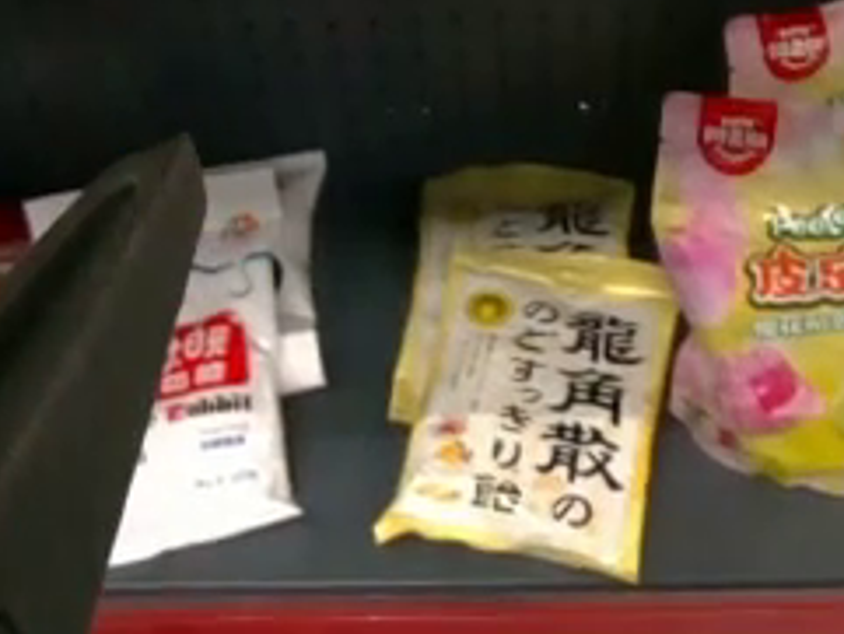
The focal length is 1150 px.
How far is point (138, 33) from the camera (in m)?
0.681
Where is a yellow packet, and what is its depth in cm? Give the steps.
Pixel: (534, 432)
Edges: (433, 389), (654, 424)
Apparent size = sqrt((654 - 433)^2 + (424 - 389)^2) = 224 px
Physical size ≈ 11.8 cm
Depth = focal length * physical size / apparent size = 1150 * 11.8 / 224 = 60.6 cm
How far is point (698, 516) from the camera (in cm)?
58.5
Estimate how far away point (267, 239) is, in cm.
65.8
